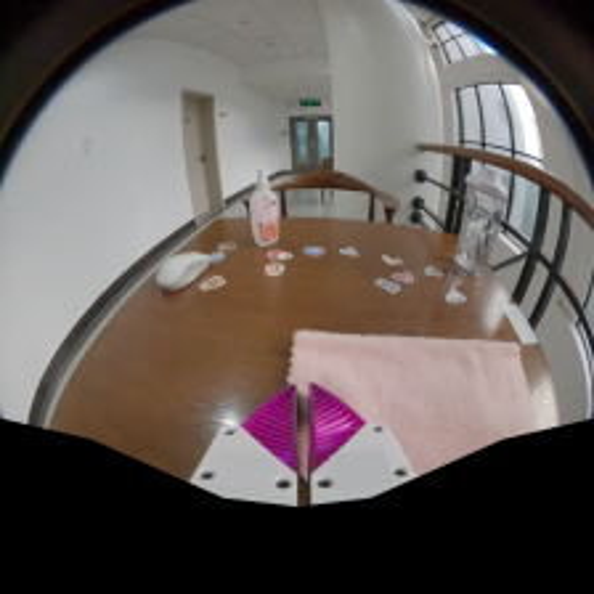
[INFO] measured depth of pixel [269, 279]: 14 inches
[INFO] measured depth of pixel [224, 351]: 9 inches
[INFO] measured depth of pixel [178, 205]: 98 inches
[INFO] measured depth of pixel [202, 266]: 15 inches
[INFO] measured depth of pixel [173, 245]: 97 inches
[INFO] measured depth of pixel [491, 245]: 12 inches
